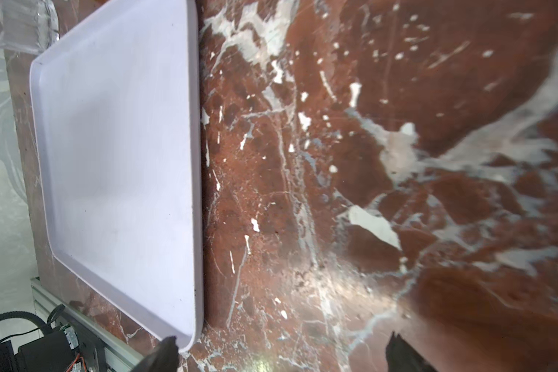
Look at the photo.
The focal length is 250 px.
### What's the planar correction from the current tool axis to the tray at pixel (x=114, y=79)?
Left by 156 mm / up by 82 mm.

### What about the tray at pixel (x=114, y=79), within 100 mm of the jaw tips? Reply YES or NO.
NO.

